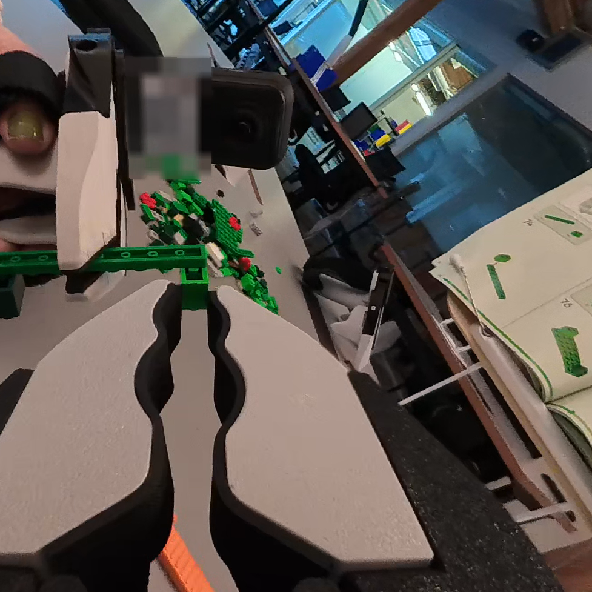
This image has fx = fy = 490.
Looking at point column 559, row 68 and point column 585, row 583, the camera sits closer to point column 585, row 583.
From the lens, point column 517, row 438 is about 2338 millimetres away.
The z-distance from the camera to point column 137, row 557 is 67 millimetres.
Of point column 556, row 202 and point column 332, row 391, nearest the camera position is point column 332, row 391.
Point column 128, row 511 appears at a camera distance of 63 millimetres.
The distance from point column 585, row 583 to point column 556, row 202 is 2168 millimetres.
